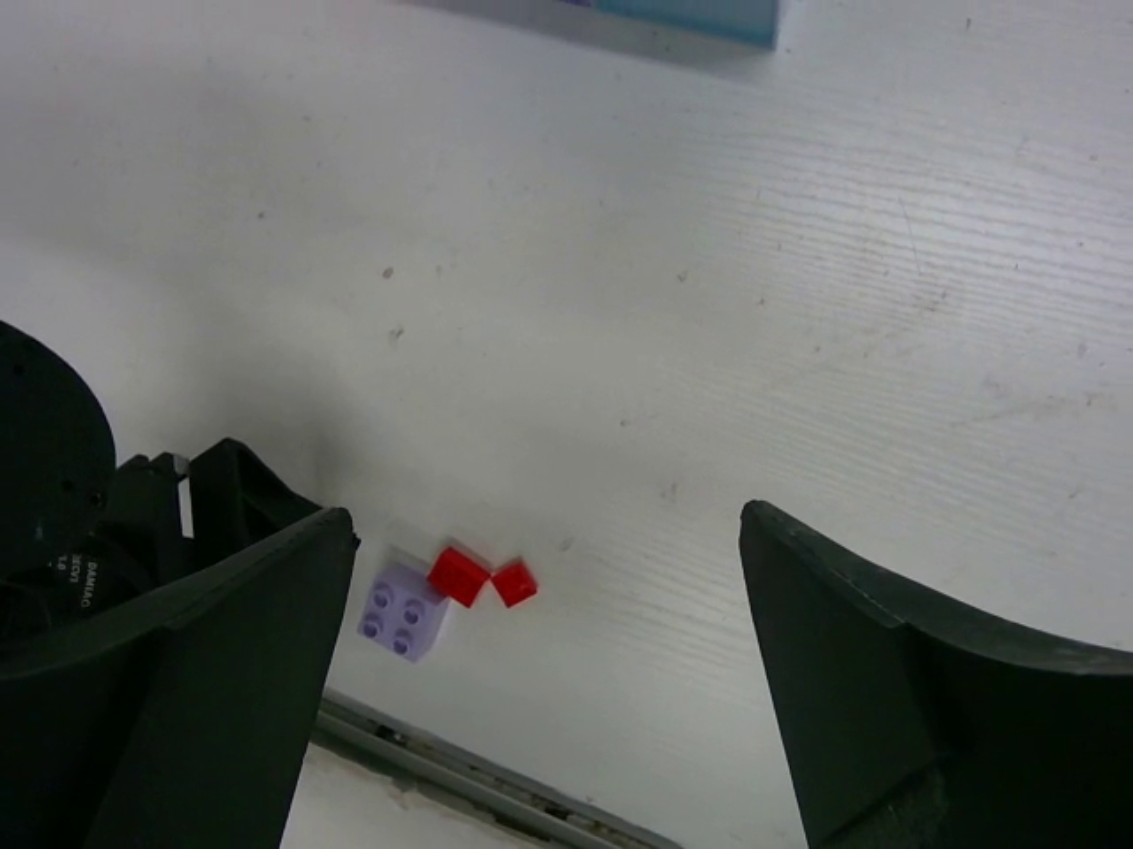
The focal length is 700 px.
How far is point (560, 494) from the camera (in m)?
0.305
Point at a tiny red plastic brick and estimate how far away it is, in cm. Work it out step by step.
Pixel: (457, 575)
Edges: (436, 562), (480, 589)
Span in the image = √((480 − 436)² + (589 − 562)²) = 52 px
Physical span ≈ 2.3 cm
Distance = focal length × physical span ÷ span in the image = 700 × 2.3 ÷ 52 = 31.0 cm
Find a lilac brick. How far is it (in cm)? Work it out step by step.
Pixel: (402, 618)
Edges: (386, 647), (422, 574)
Span in the image = √((422 − 386)² + (647 − 574)²) = 81 px
Physical span ≈ 3.6 cm
Distance = focal length × physical span ÷ span in the image = 700 × 3.6 ÷ 81 = 31.1 cm
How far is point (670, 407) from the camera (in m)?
0.288
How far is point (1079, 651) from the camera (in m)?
0.071
